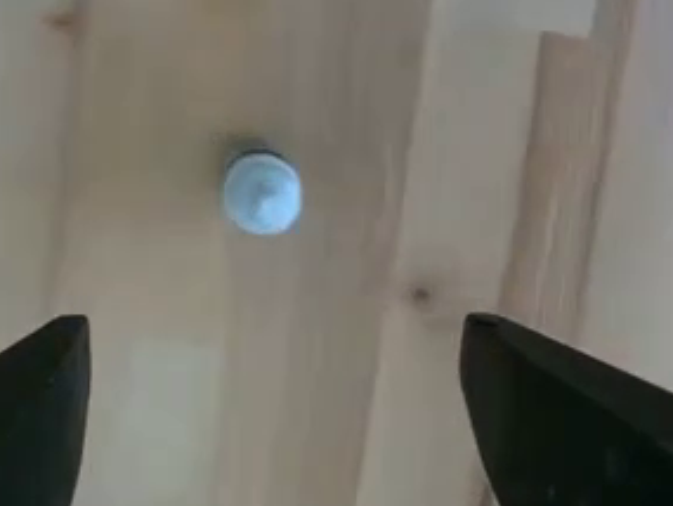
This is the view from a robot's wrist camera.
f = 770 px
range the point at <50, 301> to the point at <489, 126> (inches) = 5
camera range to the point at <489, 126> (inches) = 8
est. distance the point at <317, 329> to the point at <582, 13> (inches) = 4
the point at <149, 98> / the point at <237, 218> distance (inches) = 2
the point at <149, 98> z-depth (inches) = 8
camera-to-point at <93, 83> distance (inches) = 7
